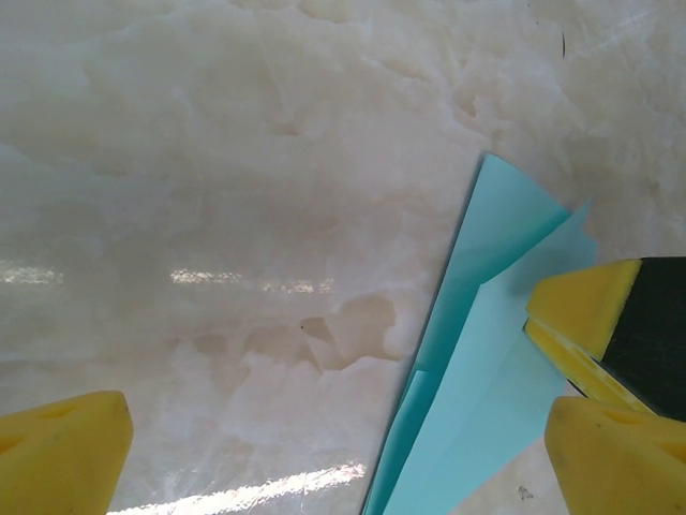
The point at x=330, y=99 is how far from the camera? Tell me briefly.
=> From the viewpoint of this photo, the point at x=330, y=99 is 0.152m away.
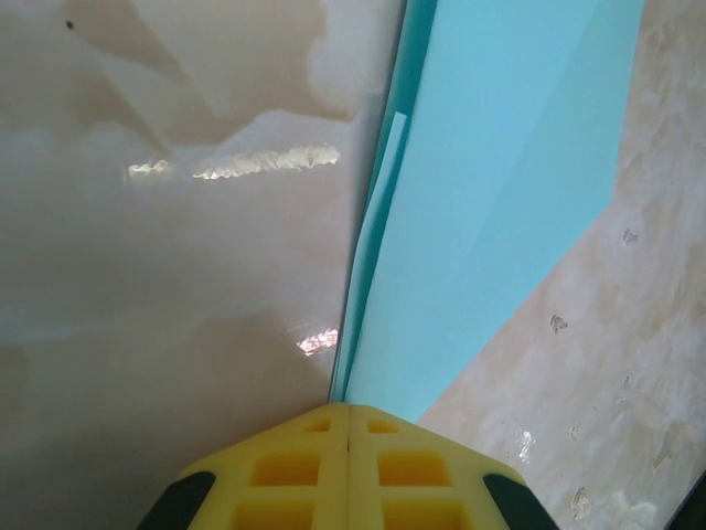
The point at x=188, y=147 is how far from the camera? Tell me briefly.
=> From the viewpoint of this photo, the point at x=188, y=147 is 0.066m away.
